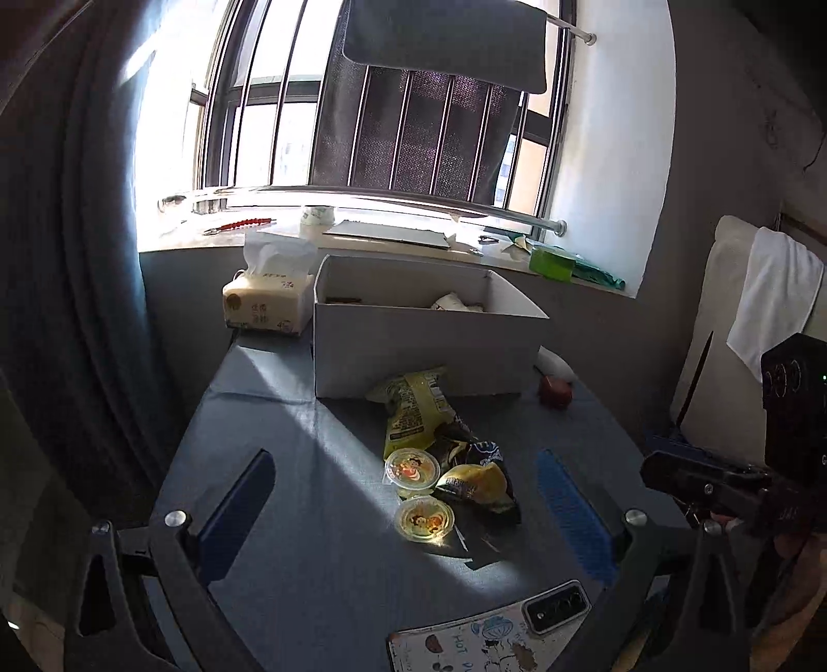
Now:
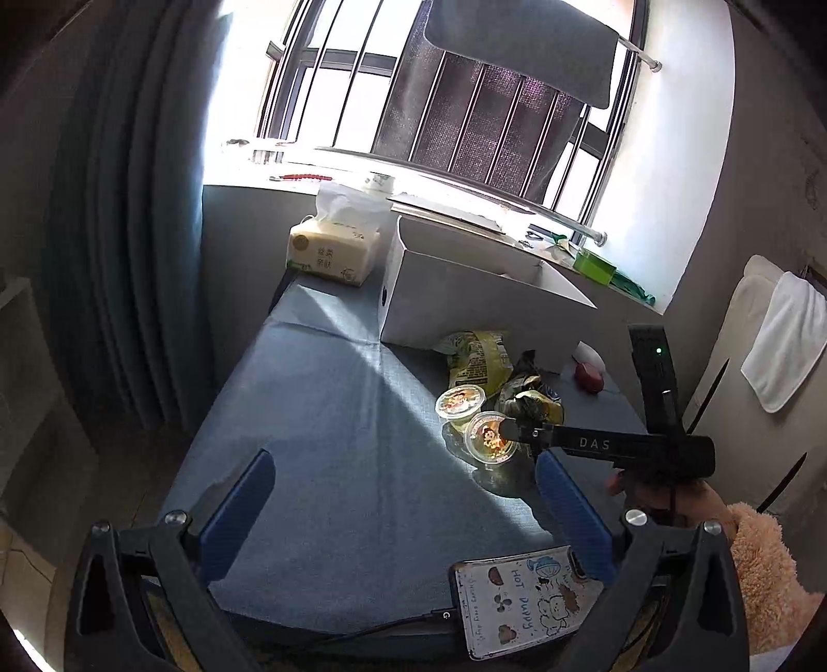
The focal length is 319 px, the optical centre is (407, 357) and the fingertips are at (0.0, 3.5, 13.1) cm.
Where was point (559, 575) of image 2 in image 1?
[511, 634]
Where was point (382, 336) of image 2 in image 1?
[317, 392]
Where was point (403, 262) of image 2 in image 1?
[317, 319]
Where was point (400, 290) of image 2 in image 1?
[323, 345]
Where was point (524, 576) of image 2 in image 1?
[467, 641]
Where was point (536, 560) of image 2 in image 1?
[483, 622]
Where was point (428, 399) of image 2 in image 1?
[365, 456]
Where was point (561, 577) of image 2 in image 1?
[514, 636]
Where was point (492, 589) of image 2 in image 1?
[430, 657]
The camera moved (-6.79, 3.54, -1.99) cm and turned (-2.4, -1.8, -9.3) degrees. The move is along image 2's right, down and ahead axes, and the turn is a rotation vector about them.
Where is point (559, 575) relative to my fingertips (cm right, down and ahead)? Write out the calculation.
Same point in image 1: (511, 634)
Lens distortion: too large to triangulate
Depth by eye ≈ 17.8 cm
Right of the camera ≈ 11.5 cm
Down from the camera ≈ 16.4 cm
Offset = (right, down, depth) - fingertips = (11.5, 16.4, 17.8) - (0.0, 3.5, 13.1) = (11.5, 12.9, 4.7) cm
Between the fingers? no
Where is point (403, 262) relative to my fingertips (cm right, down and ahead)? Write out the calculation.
Same point in image 1: (317, 319)
Lens distortion: small
Without the rotation = (317, 319) rotated by (2.4, 1.8, 9.3) degrees = (335, 293)
Disparity in x = 335 - 403 = -68 px
Pixels from centre = 335 - 407 = -72 px
Depth = (focal length * move right - pixels from centre * move ahead) / disparity = (319 * (-6.79) - (-72) * (-1.99)) / (-68) = (-2166.01 - 143.28) / (-68) = -2309.29 / (-68) = 34.0 cm
Right of the camera ≈ -0.5 cm
Down from the camera ≈ -10.5 cm
Offset = (right, down, depth) - fingertips = (-0.5, -10.5, 34.0) - (0.0, 3.5, 13.1) = (-0.5, -14.0, 20.9) cm
Between the fingers? no
